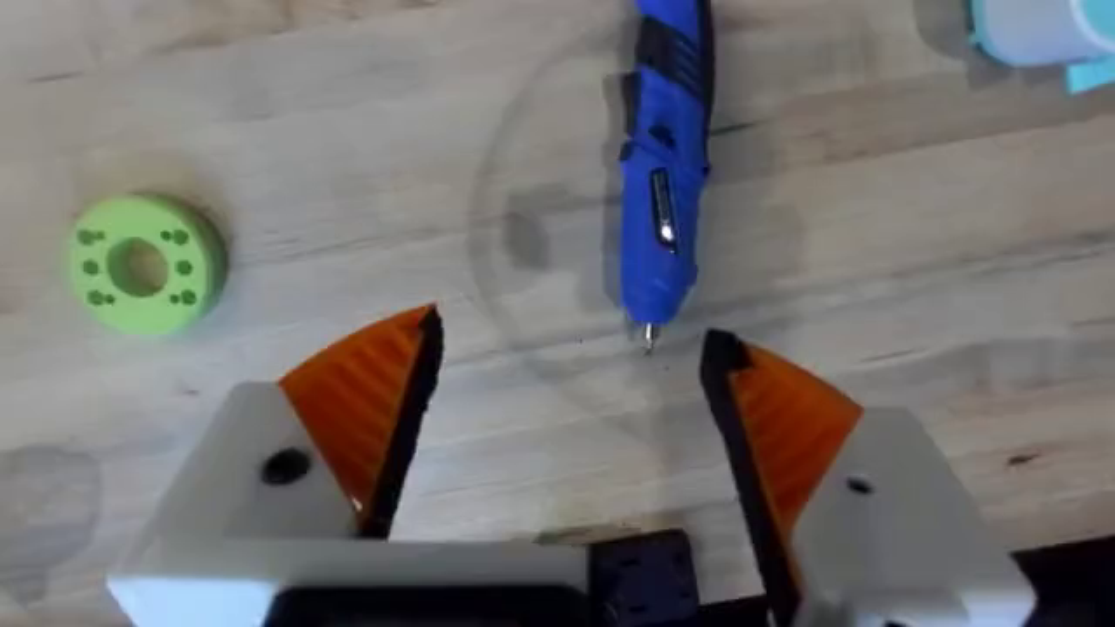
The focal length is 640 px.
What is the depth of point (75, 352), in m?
0.425
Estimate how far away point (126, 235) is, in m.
0.389
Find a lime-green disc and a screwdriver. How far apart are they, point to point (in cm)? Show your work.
Lime-green disc: pixel (133, 229), depth ≈ 38.8 cm
Screwdriver: pixel (671, 80), depth ≈ 35.7 cm
Gap across the image ≈ 33.2 cm
Depth gap = 38.8 − 35.7 = 3.1 cm
Distance = √(gap across the image² + depth gap²) = √(33.2² + 3.1²) = 33.3 cm
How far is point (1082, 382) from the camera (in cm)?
44.2
